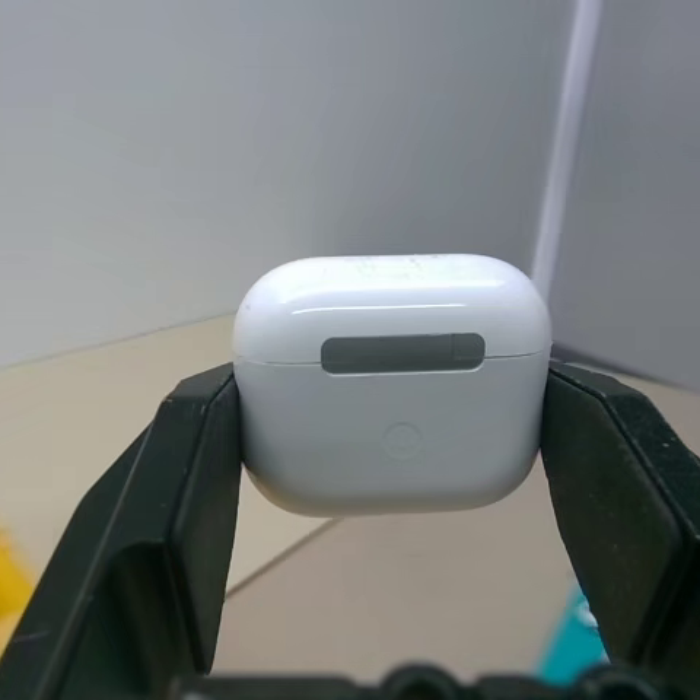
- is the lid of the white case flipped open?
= no, the lid is shut.
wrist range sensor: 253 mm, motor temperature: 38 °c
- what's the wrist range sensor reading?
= the wrist range sensor reads 253 mm.
- Ignore everything else; how wide is the small glossy white rounded case near (391, 382) (centimetres)?
= 4.7
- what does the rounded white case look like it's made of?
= shiny hard plastic
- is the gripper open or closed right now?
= it's partly open, with its jaws closed around the white case.
